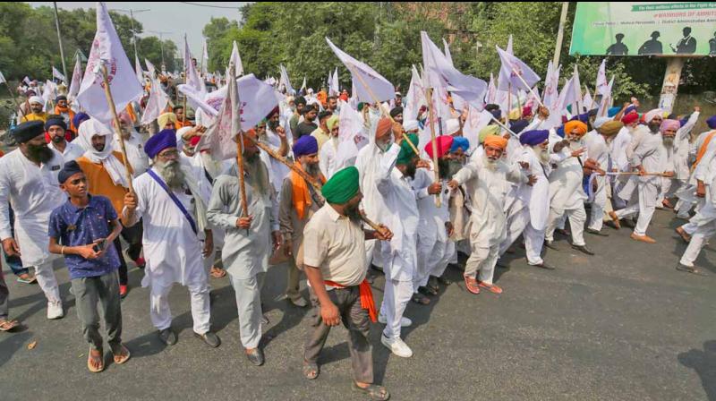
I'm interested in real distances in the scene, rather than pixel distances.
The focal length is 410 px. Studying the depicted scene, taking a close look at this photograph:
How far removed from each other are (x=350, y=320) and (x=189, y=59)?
621 centimetres

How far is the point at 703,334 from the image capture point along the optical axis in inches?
155

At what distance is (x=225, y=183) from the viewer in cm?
320

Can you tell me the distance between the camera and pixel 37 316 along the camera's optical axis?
411cm

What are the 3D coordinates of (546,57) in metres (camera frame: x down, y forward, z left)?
(-6.67, 19.03, -8.81)

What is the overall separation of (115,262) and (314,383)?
6.00 ft

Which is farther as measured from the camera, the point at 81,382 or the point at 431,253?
the point at 431,253

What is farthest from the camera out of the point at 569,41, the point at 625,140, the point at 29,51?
the point at 29,51

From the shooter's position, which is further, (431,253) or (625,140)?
(625,140)

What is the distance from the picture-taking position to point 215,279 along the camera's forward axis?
500 cm

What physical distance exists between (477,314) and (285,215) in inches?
88.7

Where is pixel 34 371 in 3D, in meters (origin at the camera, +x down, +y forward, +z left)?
(1.40, 3.32, 2.64)

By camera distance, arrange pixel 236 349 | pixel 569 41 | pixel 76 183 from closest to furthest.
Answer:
1. pixel 76 183
2. pixel 236 349
3. pixel 569 41

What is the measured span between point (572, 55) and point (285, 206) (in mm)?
18634

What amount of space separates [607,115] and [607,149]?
11.1 feet

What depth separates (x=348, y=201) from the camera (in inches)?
102

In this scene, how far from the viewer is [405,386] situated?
10.4 feet

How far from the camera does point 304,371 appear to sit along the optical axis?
3289 millimetres

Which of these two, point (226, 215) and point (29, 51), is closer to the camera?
point (226, 215)

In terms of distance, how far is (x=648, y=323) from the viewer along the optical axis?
4113mm

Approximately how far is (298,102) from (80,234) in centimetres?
679

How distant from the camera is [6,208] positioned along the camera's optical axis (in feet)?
11.9

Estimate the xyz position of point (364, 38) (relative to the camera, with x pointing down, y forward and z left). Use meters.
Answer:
(-10.80, 27.08, -0.45)
